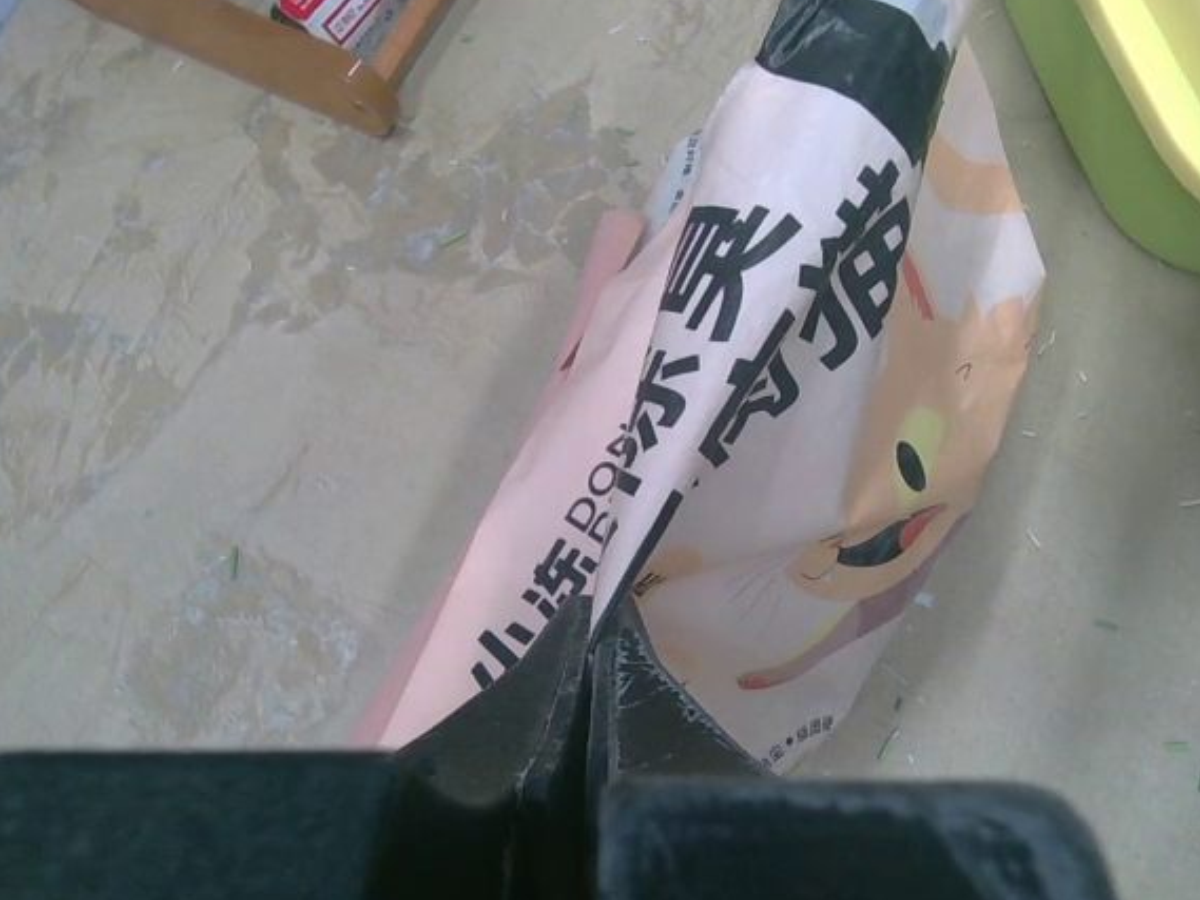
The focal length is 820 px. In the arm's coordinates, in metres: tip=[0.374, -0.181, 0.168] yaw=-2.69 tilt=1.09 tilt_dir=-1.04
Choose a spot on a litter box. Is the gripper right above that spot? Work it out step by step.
Litter box: pixel (1171, 70)
Spot straight below the gripper: (676, 653)
Gap right in the picture ~ 0.148 m
Gap up in the picture ~ 0.155 m
Picture right, in the arm's axes = (cos(yaw), sin(yaw)) = (cos(-2.69), sin(-2.69)) = (-0.900, -0.436)
Picture up, in the arm's axes = (-sin(yaw), cos(yaw)) = (0.436, -0.900)
Move = gap right * picture right + gap up * picture up = 0.148 * (-0.900, -0.436) + 0.155 * (0.436, -0.900) = (-0.066, -0.204) m
Goal = tip + move = (0.374, -0.181) + (-0.066, -0.204) = (0.308, -0.385) m
Distance to move = sqrt((-0.066)**2 + (-0.204)**2) = 0.214 m
Lined up (within 0.02 m)? 0.214 >= 0.02, so no
